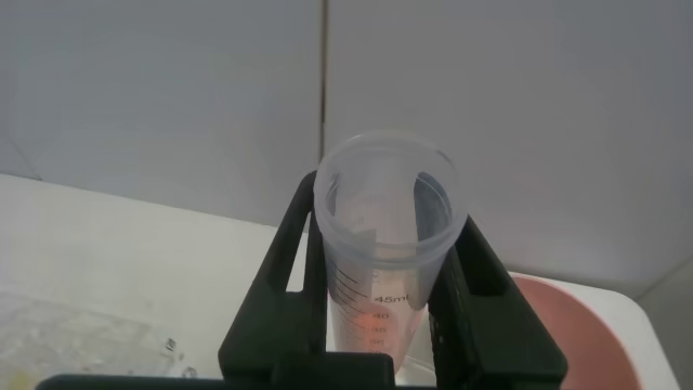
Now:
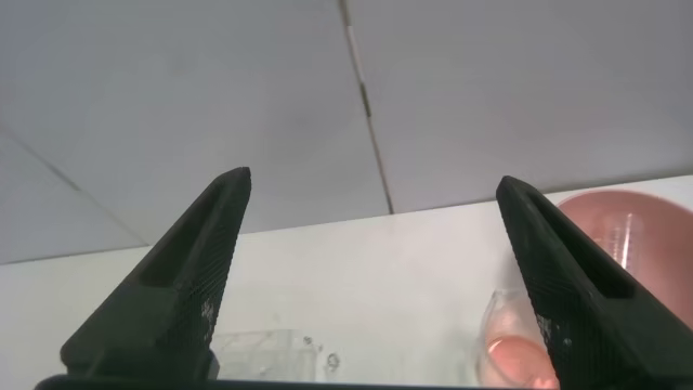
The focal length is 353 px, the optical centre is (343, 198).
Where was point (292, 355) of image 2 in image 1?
[138, 354]
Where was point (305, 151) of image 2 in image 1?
[240, 134]
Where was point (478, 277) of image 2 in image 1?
hidden
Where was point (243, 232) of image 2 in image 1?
[149, 202]
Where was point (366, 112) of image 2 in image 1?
[316, 113]
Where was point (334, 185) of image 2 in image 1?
[262, 183]
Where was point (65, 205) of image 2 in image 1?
out of view
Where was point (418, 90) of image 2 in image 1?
[377, 109]
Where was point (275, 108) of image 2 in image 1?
[218, 73]
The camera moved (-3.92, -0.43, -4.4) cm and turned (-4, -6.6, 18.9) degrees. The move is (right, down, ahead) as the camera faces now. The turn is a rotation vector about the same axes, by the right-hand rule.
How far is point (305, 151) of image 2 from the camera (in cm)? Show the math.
Same point in image 1: (240, 134)
Lens distortion: small
Without the rotation = (240, 134) rotated by (4, 6.6, -18.9) degrees = (263, 141)
Parallax in x = 263 - 305 = -42 px
Pixels from centre = 263 - 343 = -80 px
Depth = (focal length * move right - pixels from centre * move ahead) / parallax = (353 * (-3.92) - (-80) * (-4.4)) / (-42) = (-1383.76 - 352) / (-42) = -1735.76 / (-42) = 41.3 cm
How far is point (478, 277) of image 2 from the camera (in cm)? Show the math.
Same point in image 1: hidden, so can't triangulate
Estimated depth ≈ 40.9 cm
